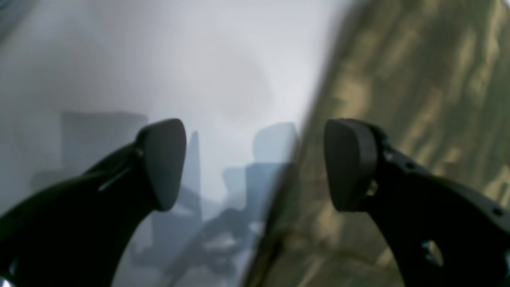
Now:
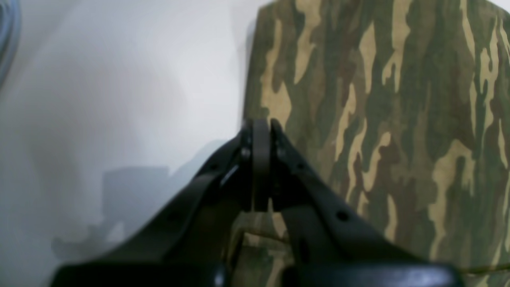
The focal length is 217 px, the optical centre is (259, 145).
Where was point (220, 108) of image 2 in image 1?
[272, 91]
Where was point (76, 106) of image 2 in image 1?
[89, 60]
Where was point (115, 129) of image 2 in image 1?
[138, 97]
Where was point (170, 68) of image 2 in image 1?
[217, 30]
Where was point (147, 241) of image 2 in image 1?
on the gripper
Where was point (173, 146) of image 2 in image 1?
[209, 129]
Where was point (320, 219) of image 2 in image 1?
on the gripper
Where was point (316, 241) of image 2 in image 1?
on the gripper
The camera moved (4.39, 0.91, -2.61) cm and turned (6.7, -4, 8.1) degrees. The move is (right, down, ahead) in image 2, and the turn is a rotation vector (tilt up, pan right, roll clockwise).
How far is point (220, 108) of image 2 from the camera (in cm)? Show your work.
In image 1: (272, 91)
Lens distortion: small
Without the rotation = (272, 91) rotated by (-6.7, 4, -8.1) degrees = (281, 115)
Shift in x = 281 − 220 = 61 px
Pixels from centre = 281 − 259 = 22 px
Depth = (focal length × move right − pixels from centre × move ahead) / shift = (217 × 4.39 − 22 × (-2.61)) / 61 = (952.63 − (-57.42)) / 61 = 1010.05 / 61 = 16.6 cm
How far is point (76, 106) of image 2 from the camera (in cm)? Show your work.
In image 1: (89, 60)
Lens distortion: small
Without the rotation = (89, 60) rotated by (-6.7, 4, -8.1) degrees = (109, 113)
Shift in x = 109 − 76 = 33 px
Pixels from centre = 109 − 259 = -150 px
Depth = (focal length × move right − pixels from centre × move ahead) / shift = (217 × 4.39 − (-150) × (-2.61)) / 33 = (952.63 − 391.5) / 33 = 561.13 / 33 = 17.0 cm
